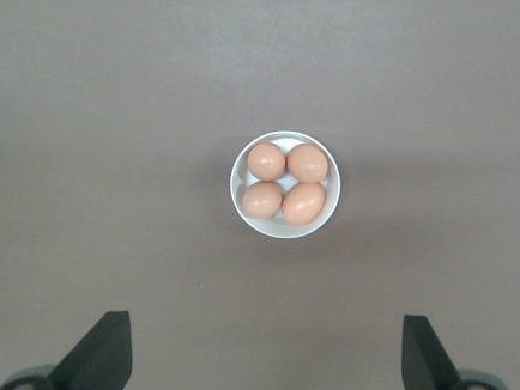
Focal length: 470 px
### Compute the up-down displacement of the orange-brown egg at [265, 157] from the gripper's pointing axis in the gripper's own frame.
A: up 2.3 cm B: down 2.3 cm
A

### Horizontal alignment with the orange-brown egg at [265, 157] requires moving which way, left or right?
A: right B: left
B

### how far is the hand from the bowl at [276, 227] at the finger tips
A: 10.2 cm B: 35.5 cm C: 19.0 cm D: 5.5 cm
B

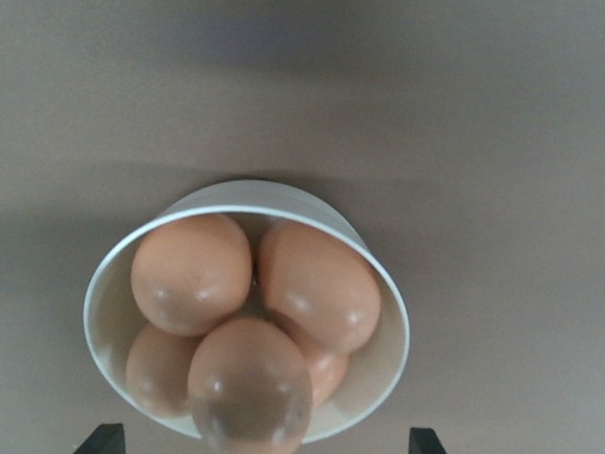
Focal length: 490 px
### Compute the up-down displacement of the bowl at [256, 203] from the gripper's pointing axis in the gripper's own frame.
A: down 8.0 cm B: up 8.0 cm
B

### Horizontal alignment with the orange-brown egg at [318, 284] requires moving which way, left or right?
A: left B: right
B

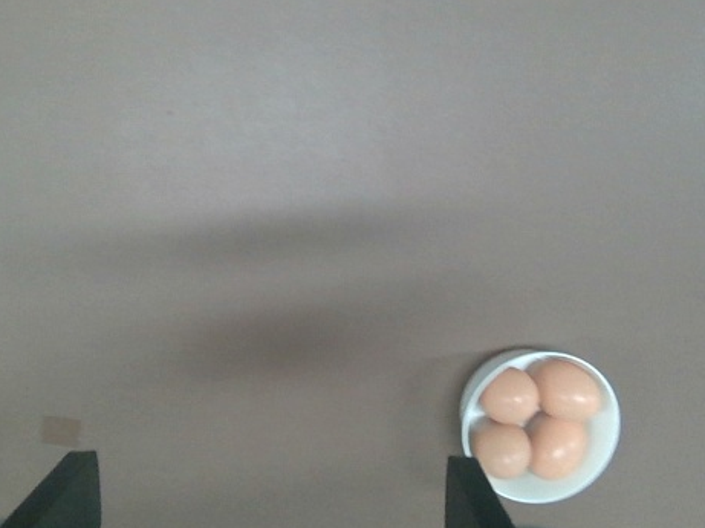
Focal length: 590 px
### Compute the up-down displacement of the bowl at [536, 490] from the gripper's pointing axis in the gripper's own frame.
A: down 15.4 cm B: up 15.4 cm
A

### Horizontal alignment with the bowl at [536, 490] requires moving which way, left or right?
A: left B: right
B

